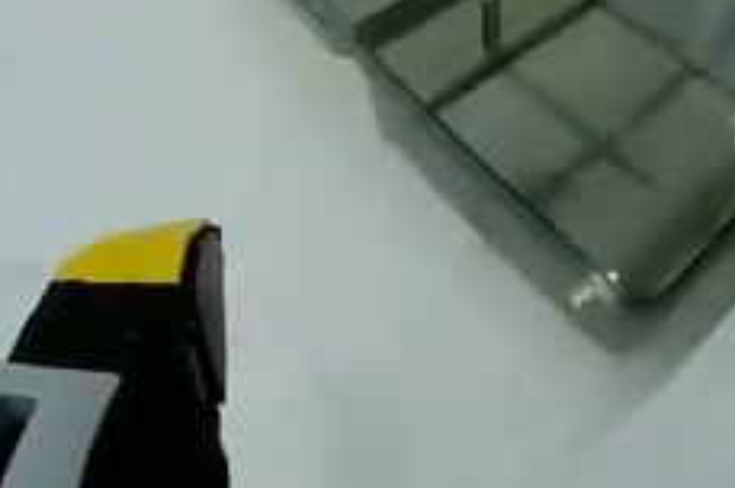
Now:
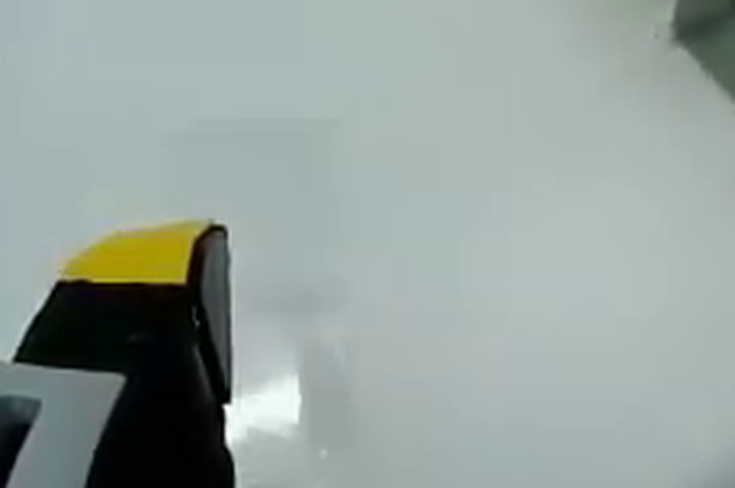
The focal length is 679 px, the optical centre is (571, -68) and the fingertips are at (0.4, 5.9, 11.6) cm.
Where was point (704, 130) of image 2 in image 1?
[416, 229]
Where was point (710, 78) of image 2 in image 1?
[419, 175]
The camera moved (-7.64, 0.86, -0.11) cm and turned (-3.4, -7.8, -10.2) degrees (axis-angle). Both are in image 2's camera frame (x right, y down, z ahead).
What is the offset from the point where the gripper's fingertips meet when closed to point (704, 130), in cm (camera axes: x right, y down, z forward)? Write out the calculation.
Same point in image 1: (416, 229)
Lens distortion: too large to triangulate
Depth ≈ 20.0 cm
Right of the camera ≈ 4.1 cm
Down from the camera ≈ 6.1 cm
From the fingertips = (right, down, depth) - fingertips = (4.1, 6.1, 20.0) - (0.4, 5.9, 11.6) = (3.7, 0.2, 8.4) cm
Would the fingertips close on that exact spot? no
